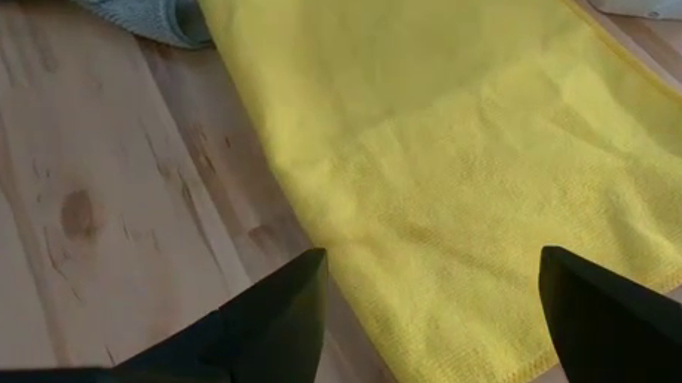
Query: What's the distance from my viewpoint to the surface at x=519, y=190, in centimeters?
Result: Close to 24.8 cm.
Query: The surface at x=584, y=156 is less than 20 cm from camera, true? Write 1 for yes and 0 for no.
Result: 0
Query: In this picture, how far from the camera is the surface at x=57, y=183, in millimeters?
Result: Somewhere near 284 mm.
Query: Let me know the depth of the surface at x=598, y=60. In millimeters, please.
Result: The surface at x=598, y=60 sits about 277 mm away.
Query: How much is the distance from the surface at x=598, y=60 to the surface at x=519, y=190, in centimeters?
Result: About 10.5 cm, straight-line.
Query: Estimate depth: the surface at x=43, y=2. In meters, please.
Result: Its depth is about 0.350 m.
